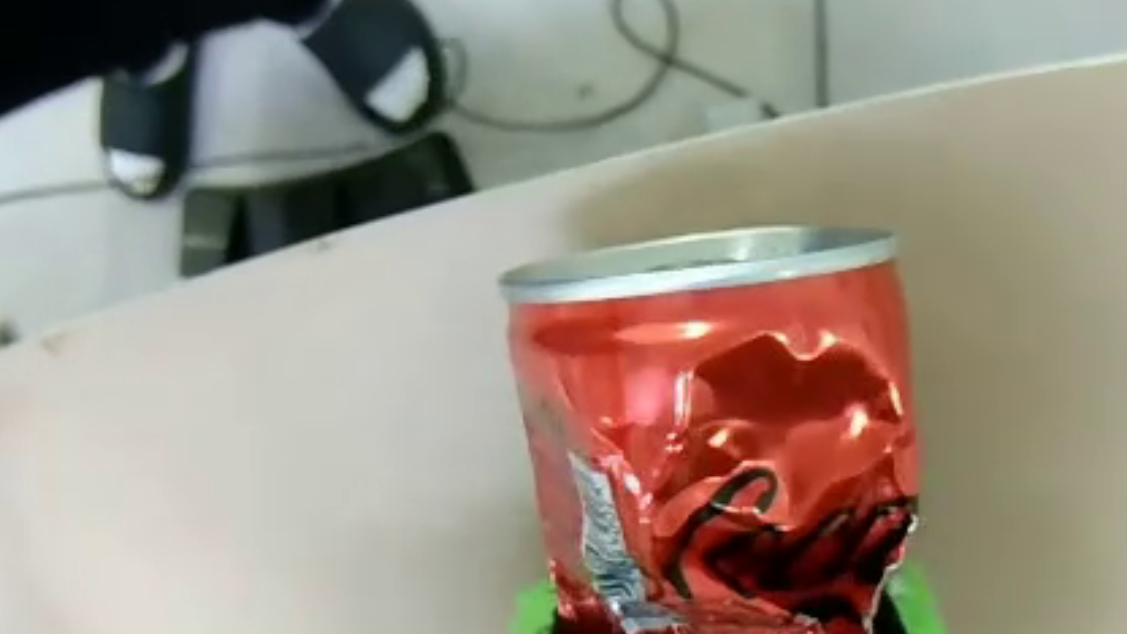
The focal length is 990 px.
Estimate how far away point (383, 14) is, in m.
0.919
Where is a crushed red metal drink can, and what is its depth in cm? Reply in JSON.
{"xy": [716, 383], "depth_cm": 11.0}
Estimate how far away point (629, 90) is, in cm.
96.3
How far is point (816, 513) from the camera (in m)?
0.115
